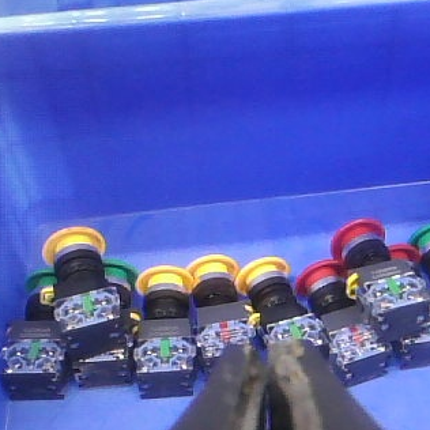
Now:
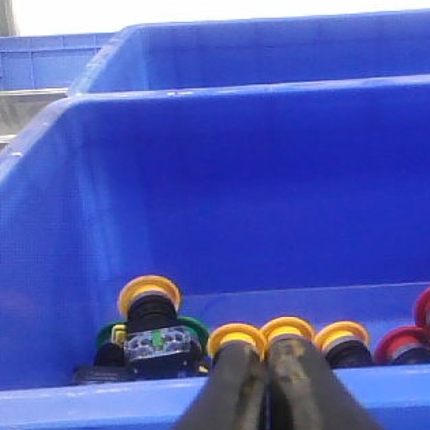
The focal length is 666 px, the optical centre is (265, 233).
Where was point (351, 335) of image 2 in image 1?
[275, 270]
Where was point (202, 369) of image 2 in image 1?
[133, 317]
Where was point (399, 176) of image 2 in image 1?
[319, 97]
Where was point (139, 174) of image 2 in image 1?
[48, 107]
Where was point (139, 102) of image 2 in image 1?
[38, 34]
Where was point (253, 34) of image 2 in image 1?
out of view
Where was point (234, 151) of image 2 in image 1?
[148, 80]
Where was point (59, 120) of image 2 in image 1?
out of view
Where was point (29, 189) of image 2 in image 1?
out of view
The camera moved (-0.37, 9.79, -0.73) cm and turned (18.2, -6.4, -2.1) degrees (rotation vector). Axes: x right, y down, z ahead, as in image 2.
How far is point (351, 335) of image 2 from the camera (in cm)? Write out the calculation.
Match in image 1: (275, 270)
Lens distortion: small
Corrected for the turn = (275, 270) rotated by (-18.2, 6.4, 2.1) degrees = (348, 497)
Parallax in y = 497 - 335 = 162 px
Pixels from centre = 497 - 233 = 264 px
Depth = (focal length × move down - pixels from centre × move ahead) / parallax = (666 × 9.79 - 264 × (-0.73)) / 162 = (6520.14 - (-192.72)) / 162 = 6712.86 / 162 = 41.4 cm
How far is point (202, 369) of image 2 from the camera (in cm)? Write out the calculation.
Match in image 1: (133, 317)
Lens distortion: small
Corrected for the turn = (133, 317) rotated by (-18.2, 6.4, 2.1) degrees = (193, 542)
Parallax in y = 542 - 369 = 173 px
Pixels from centre = 542 - 233 = 309 px
Depth = (focal length × move down - pixels from centre × move ahead) / parallax = (666 × 9.79 - 309 × (-0.73)) / 173 = (6520.14 - (-225.57)) / 173 = 6745.71 / 173 = 39.0 cm
